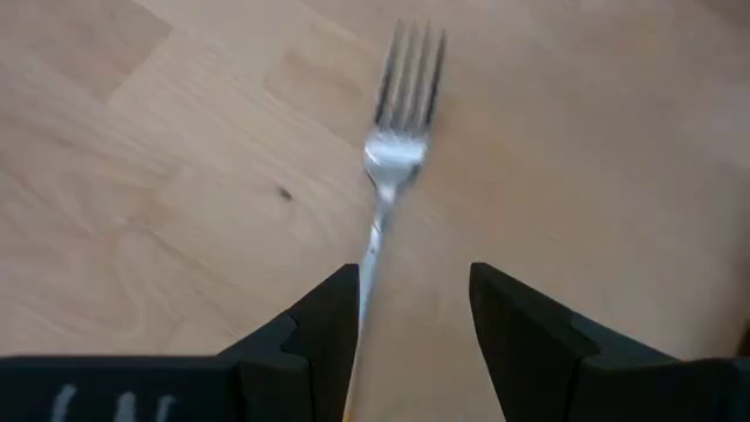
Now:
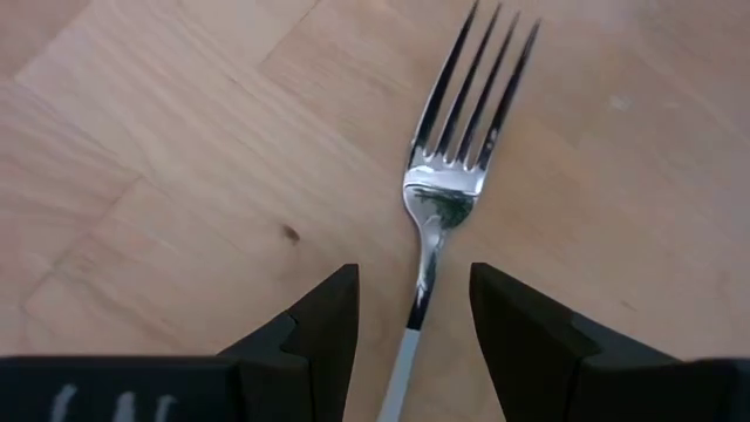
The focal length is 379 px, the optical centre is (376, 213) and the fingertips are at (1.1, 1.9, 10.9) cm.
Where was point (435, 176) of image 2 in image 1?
[387, 148]
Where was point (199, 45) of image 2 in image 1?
[223, 73]
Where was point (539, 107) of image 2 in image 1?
[466, 92]
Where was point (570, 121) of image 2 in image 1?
[492, 101]
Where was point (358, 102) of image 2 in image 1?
[331, 101]
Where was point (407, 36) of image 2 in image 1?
[367, 54]
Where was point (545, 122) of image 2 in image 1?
[471, 103]
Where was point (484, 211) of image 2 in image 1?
[427, 171]
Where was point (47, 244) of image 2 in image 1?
[125, 207]
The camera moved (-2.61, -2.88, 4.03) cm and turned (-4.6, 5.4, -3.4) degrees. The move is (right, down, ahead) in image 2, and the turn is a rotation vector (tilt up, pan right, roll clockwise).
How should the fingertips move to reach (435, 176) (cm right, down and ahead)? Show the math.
Same point in image 1: (387, 148)
Lens distortion: small
Corrected for the turn = (387, 148) rotated by (4.6, -5.4, 3.4) degrees = (356, 116)
Disparity in x = 356 - 435 = -79 px
Pixels from centre = 356 - 376 = -20 px
Depth = (focal length · move right - pixels from centre · move ahead) / disparity = (379 · (-2.61) - (-20) · 4.03) / (-79) = (-989.19 - (-80.6)) / (-79) = -908.59 / (-79) = 11.5 cm
Right of the camera = (x - centre x) · depth / focal length = (435 - 376) · 11.5 / 379 = 1.8 cm
Down from the camera = (y - centre y) · depth / focal length = (176 - 213) · 11.5 / 379 = -1.1 cm
From the fingertips = (right, down, depth) - fingertips = (1.8, -1.1, 11.5) - (1.1, 1.9, 10.9) = (0.7, -3.0, 0.6) cm
Would the fingertips close on that exact spot? no
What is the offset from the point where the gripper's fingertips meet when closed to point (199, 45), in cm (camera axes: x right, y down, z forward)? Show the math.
Same point in image 1: (223, 73)
Lens distortion: small
Corrected for the turn = (223, 73) rotated by (4.6, -5.4, 3.4) degrees = (184, 19)
Disparity in y = 19 - 45 = -26 px
Pixels from centre = 19 - 213 = -194 px
Depth = (focal length · move down - pixels from centre · move ahead) / disparity = (379 · (-2.88) - (-194) · 4.03) / (-26) = (-1091.52 - (-781.82)) / (-26) = -309.7 / (-26) = 11.9 cm
Right of the camera = (x - centre x) · depth / focal length = (199 - 376) · 11.9 / 379 = -5.6 cm
Down from the camera = (y - centre y) · depth / focal length = (45 - 213) · 11.9 / 379 = -5.3 cm
From the fingertips = (right, down, depth) - fingertips = (-5.6, -5.3, 11.9) - (1.1, 1.9, 10.9) = (-6.7, -7.2, 1.0) cm
Would the fingertips close on that exact spot? no
